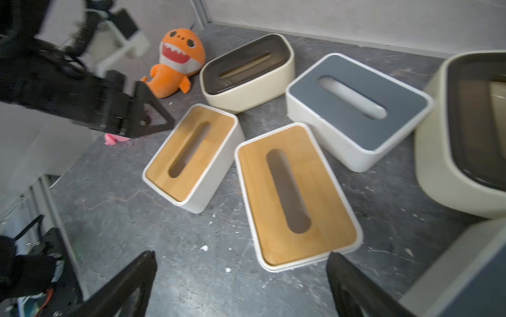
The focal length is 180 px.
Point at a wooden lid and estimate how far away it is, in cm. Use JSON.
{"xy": [205, 156], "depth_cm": 31.5}
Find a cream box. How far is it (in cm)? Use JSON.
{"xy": [247, 99], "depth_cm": 37.1}
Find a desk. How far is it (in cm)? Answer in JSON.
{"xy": [192, 274], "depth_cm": 28.6}
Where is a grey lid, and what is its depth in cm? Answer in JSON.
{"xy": [356, 123], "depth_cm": 25.8}
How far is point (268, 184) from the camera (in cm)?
26.0
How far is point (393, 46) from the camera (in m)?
0.39
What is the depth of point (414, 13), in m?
0.33
